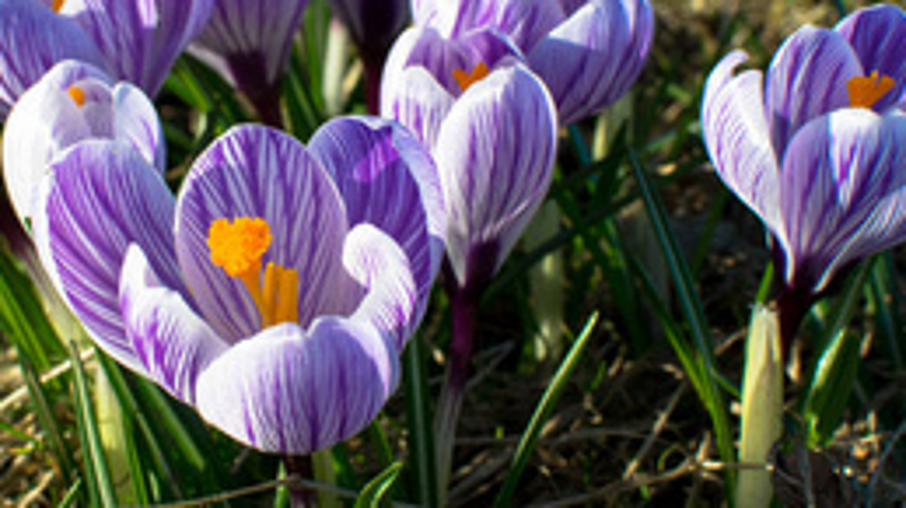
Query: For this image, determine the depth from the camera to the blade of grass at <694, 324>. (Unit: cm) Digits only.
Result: 36.7
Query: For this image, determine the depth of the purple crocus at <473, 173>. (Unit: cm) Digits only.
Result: 33.1
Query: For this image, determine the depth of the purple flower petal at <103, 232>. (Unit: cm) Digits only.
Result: 31.8
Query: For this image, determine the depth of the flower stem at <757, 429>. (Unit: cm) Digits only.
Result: 36.1
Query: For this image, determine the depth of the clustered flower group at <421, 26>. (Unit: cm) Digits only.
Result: 35.7
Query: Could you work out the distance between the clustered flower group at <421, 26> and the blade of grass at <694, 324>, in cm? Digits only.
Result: 6.4
